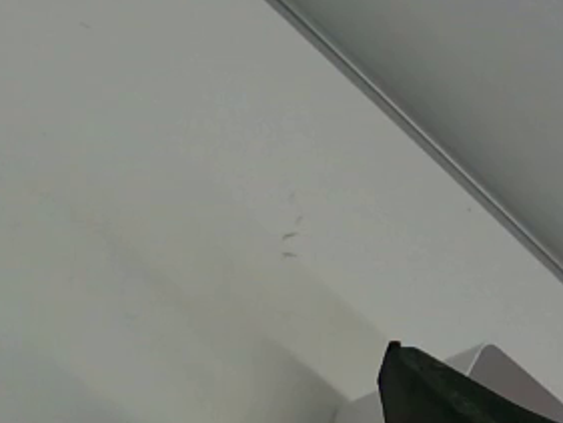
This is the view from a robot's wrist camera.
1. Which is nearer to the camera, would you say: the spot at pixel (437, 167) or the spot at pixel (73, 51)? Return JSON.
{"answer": "spot at pixel (73, 51)"}
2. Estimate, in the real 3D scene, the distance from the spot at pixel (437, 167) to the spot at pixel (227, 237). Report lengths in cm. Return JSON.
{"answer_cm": 29.3}
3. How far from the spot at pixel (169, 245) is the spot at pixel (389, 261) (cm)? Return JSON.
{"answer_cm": 21.9}
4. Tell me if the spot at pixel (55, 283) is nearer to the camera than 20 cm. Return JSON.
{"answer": false}
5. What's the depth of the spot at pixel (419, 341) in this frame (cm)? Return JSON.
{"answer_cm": 65.5}
